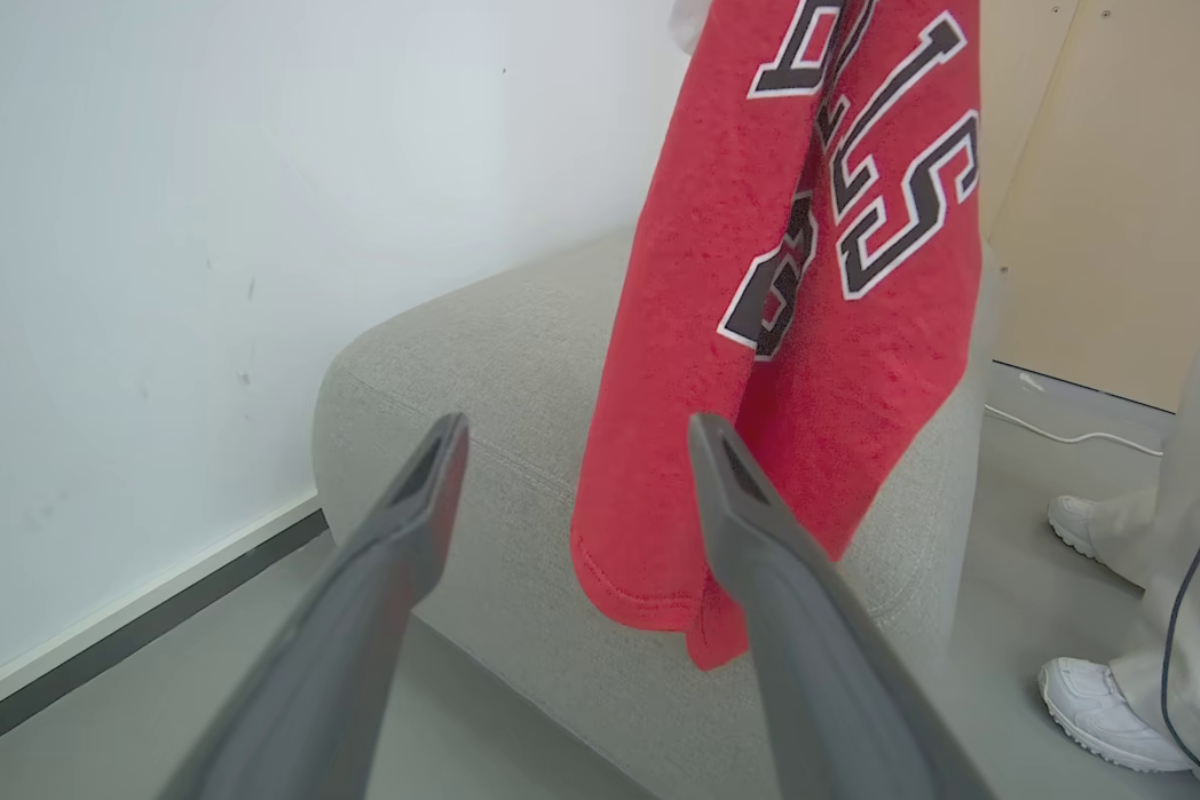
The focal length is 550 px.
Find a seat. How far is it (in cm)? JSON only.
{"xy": [481, 354], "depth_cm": 46.0}
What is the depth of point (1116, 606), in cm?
94.0
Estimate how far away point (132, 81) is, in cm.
42.6
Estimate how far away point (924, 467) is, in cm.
37.6
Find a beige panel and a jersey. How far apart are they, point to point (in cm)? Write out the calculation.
Beige panel: at (1122, 181), depth ≈ 114.9 cm
Jersey: at (814, 319), depth ≈ 19.9 cm
Difference in the image plane ≈ 125.6 cm
Depth difference = 114.9 − 19.9 = 95.0 cm
Distance = √(difference in the image plane² + depth difference²) = √(125.6² + 95.0²) = 157.5 cm
